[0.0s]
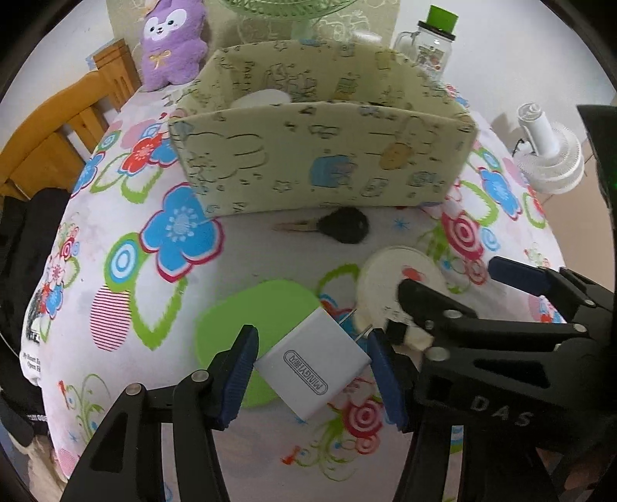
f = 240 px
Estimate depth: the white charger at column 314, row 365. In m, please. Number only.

0.103

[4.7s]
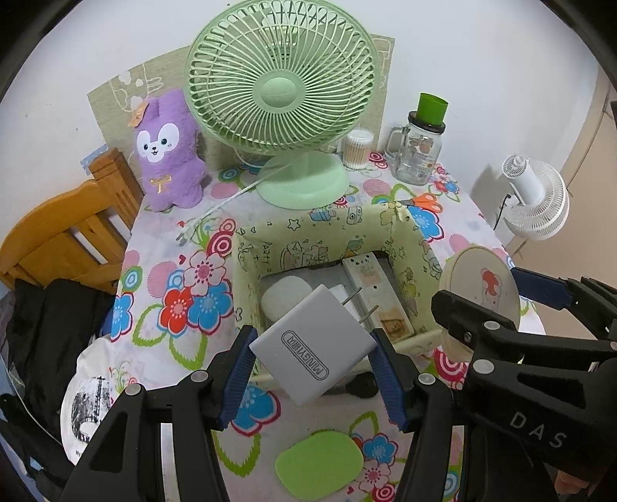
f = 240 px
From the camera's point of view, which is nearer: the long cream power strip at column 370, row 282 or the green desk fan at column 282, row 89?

green desk fan

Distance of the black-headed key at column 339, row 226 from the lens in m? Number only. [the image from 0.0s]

0.179

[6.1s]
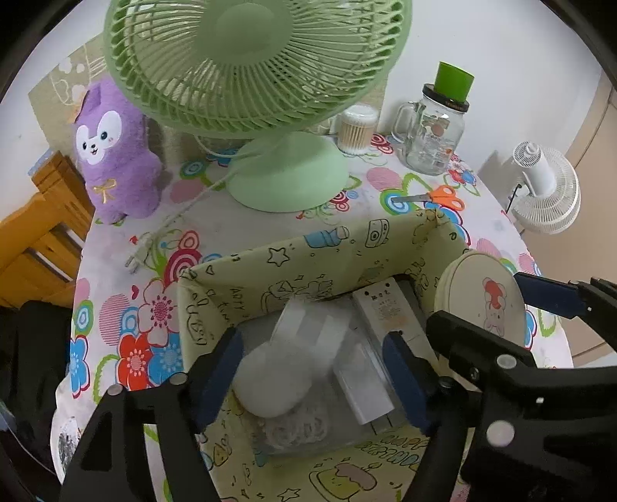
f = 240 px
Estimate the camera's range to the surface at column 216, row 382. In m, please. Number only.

0.076

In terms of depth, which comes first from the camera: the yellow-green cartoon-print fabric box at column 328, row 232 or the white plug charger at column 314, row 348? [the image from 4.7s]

white plug charger

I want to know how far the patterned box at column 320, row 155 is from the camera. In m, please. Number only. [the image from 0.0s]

0.127

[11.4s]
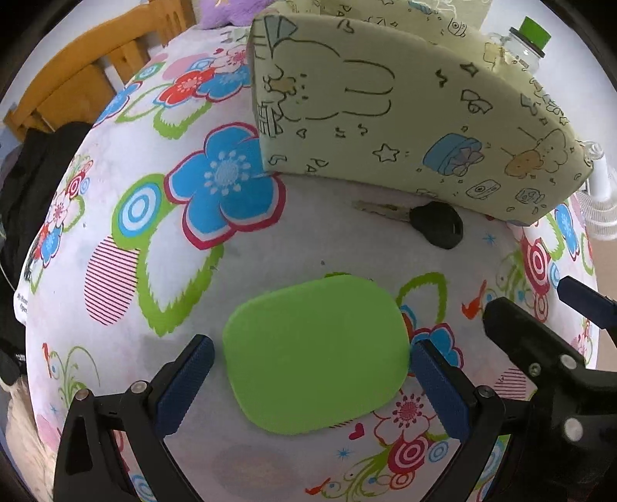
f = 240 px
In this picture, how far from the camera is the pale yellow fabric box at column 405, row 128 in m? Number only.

0.082

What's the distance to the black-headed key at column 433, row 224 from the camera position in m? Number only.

0.128

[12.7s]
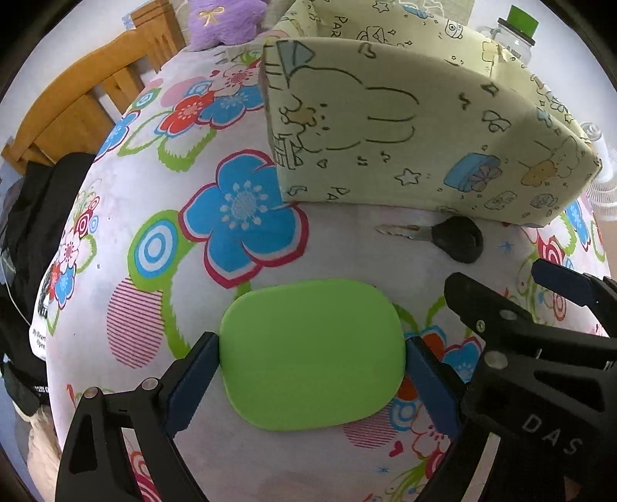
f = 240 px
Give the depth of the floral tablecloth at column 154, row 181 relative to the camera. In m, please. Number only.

0.146

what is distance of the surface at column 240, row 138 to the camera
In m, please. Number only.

0.153

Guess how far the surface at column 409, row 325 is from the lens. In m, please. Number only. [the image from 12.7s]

0.116

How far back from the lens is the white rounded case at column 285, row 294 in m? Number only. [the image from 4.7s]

0.239

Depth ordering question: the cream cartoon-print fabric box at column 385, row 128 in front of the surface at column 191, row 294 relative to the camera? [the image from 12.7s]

Yes.

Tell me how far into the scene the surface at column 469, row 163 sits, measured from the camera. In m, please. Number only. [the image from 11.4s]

0.090

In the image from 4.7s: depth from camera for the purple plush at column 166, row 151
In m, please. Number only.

0.301

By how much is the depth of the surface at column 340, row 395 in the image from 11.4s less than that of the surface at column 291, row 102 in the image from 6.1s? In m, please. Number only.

0.031

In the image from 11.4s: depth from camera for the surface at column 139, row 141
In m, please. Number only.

0.138

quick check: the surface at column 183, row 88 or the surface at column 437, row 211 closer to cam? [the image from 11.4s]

surface at column 437, row 211

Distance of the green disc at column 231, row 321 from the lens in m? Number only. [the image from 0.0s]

0.146

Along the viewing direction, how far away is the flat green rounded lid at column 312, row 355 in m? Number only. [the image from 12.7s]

0.102

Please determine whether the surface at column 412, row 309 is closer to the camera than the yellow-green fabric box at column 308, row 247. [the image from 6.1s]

No.

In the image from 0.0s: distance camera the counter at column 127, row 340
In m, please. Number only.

0.138

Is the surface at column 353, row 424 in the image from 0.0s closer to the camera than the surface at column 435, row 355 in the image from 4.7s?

Yes.

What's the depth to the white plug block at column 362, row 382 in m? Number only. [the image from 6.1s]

0.145

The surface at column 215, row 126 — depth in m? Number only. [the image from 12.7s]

0.160

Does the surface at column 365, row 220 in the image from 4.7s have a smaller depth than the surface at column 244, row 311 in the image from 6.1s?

No.

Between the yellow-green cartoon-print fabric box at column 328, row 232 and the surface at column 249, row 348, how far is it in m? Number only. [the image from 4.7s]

0.181

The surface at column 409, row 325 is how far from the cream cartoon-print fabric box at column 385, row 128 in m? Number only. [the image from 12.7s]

0.096

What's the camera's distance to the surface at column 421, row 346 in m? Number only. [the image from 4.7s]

0.171

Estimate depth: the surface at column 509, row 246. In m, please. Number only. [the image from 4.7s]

1.016

